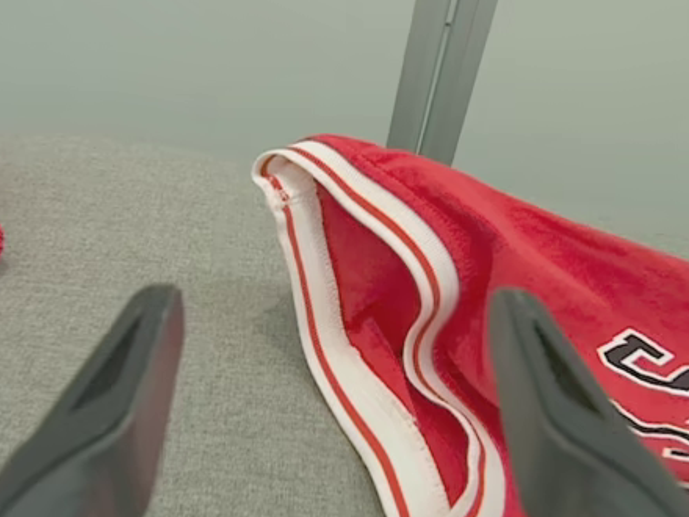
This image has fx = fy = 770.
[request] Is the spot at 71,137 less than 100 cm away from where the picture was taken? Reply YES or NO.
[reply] YES
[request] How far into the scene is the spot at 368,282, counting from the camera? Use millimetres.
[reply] It's roughly 288 mm from the lens.
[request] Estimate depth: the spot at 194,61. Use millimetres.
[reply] The camera is 734 mm from the spot at 194,61.
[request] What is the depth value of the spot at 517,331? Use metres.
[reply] About 0.096 m from the camera.
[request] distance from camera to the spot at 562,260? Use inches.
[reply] Looks like 11.4 in.
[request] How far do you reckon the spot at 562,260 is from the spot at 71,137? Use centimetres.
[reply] That's roughly 30.9 cm.
